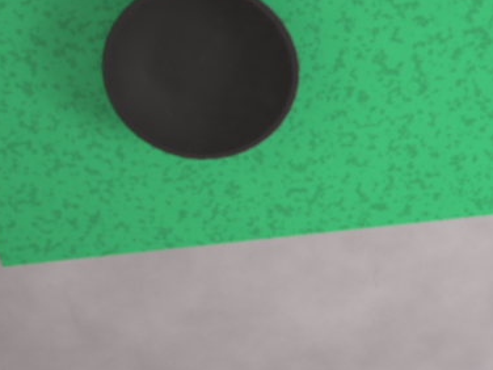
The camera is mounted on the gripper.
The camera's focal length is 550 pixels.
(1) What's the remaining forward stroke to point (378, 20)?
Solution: The remaining forward travel before the fingers are even with point (378, 20) is 0.183 m.
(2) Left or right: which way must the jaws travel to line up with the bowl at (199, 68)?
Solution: In this image, the bowl at (199, 68) sits on the gripper's left.
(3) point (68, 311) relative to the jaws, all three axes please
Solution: My fingers reach point (68, 311) once I move 0.121 m left, 0.208 m down and 0.186 m forward.
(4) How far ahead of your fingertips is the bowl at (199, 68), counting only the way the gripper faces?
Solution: Along where the gripper points, the separation between its tips and the bowl at (199, 68) is 0.178 m.
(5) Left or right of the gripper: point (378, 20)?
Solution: Relative to the end effector, point (378, 20) falls on the right.
